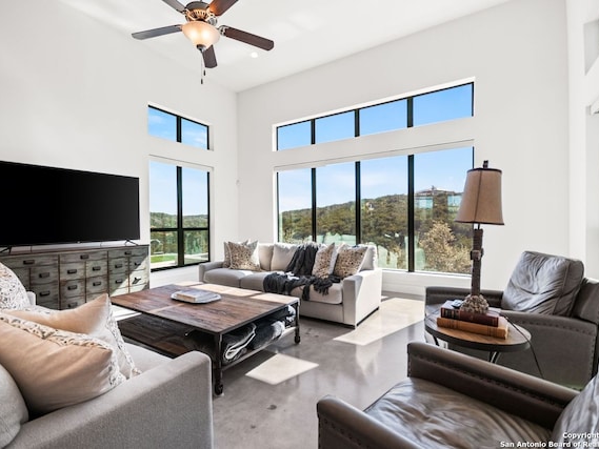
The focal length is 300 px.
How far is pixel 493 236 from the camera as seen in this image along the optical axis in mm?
4199

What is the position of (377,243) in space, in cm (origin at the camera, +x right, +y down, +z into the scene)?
(132, 33, 522)

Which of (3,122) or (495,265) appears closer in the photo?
(3,122)

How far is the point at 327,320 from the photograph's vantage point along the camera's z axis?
3495 millimetres

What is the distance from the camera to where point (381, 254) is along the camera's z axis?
5186mm

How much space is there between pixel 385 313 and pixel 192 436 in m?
3.04

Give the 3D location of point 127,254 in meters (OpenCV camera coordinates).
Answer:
(-2.43, 0.43, 4.10)

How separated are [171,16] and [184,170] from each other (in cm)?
247

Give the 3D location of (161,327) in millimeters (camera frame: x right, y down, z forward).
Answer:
(-1292, 962, 2728)

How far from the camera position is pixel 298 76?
18.9 feet

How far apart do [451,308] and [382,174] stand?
3.55 meters

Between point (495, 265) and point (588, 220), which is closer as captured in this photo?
point (588, 220)

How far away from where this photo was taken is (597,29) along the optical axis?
10.3 feet

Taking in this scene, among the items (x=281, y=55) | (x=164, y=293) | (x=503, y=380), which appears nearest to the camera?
(x=503, y=380)

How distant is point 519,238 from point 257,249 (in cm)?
365

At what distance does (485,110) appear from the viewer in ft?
13.9

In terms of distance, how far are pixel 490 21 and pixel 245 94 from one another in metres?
4.35

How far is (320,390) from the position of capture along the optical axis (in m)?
2.11

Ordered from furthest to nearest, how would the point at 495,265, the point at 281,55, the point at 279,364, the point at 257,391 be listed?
the point at 281,55, the point at 495,265, the point at 279,364, the point at 257,391

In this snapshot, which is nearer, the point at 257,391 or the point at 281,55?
the point at 257,391

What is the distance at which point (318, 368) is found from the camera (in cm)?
241

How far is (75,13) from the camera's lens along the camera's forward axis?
3861mm

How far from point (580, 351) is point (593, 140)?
2.33 m
